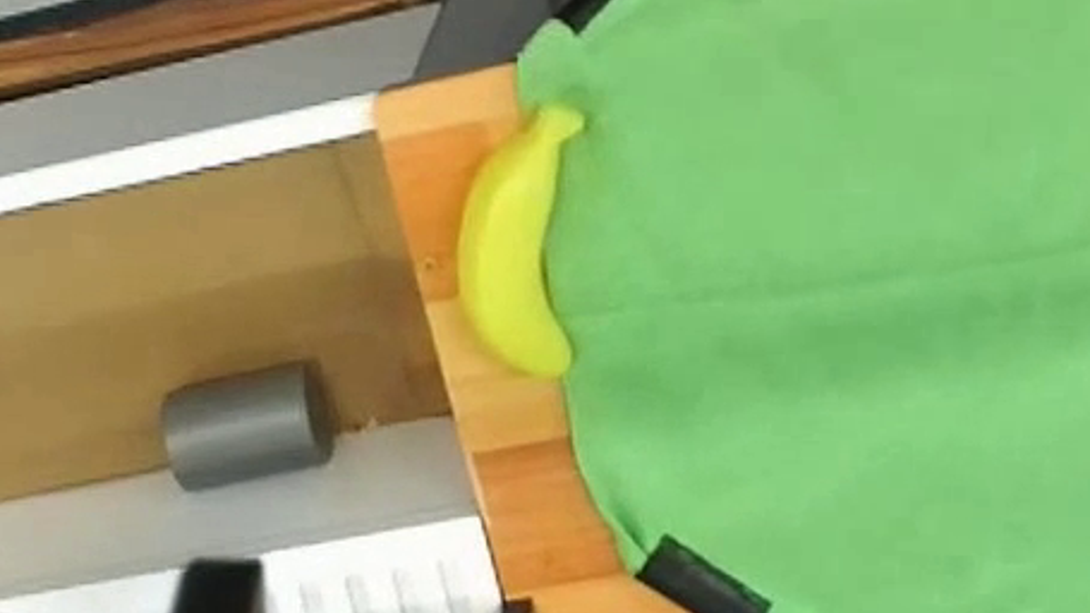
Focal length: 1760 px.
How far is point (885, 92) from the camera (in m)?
0.560
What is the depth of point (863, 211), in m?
0.575
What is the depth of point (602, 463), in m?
0.612
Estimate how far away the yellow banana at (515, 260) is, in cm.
58.2
